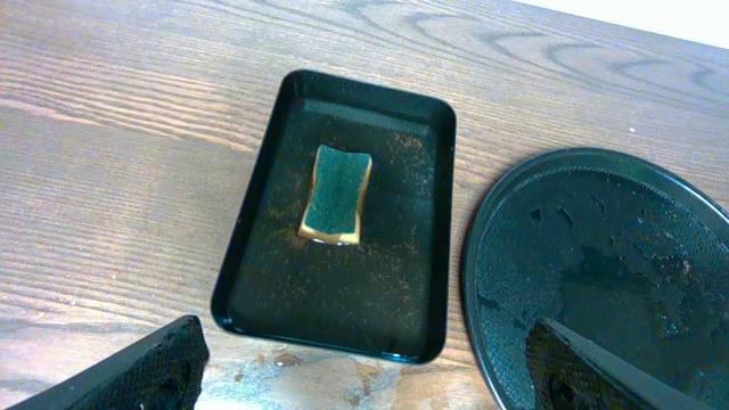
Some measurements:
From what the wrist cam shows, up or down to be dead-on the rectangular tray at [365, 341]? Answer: down
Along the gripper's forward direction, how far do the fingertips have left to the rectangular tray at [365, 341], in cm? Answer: 16.5
